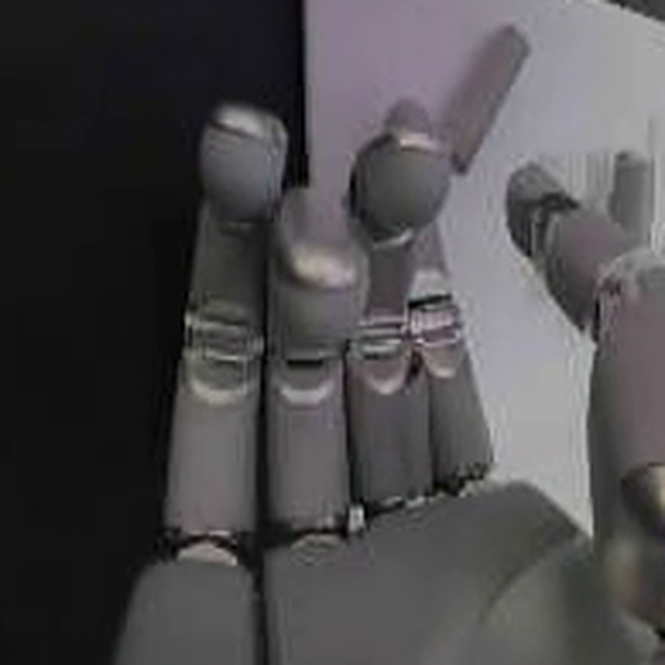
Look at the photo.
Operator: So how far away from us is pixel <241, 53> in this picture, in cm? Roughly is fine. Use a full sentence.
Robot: The range from the camera to pixel <241, 53> is 12 cm.
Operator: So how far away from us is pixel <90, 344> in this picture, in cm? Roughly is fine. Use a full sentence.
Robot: The range from the camera to pixel <90, 344> is 13 cm.
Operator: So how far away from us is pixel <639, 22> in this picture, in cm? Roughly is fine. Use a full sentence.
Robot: The range from the camera to pixel <639, 22> is 20 cm.
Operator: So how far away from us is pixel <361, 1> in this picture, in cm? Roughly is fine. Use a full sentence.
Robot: The range from the camera to pixel <361, 1> is 13 cm.
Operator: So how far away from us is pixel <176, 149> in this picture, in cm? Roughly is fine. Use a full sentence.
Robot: The range from the camera to pixel <176, 149> is 12 cm.
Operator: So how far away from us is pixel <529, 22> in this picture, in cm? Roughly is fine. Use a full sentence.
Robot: The range from the camera to pixel <529, 22> is 16 cm.
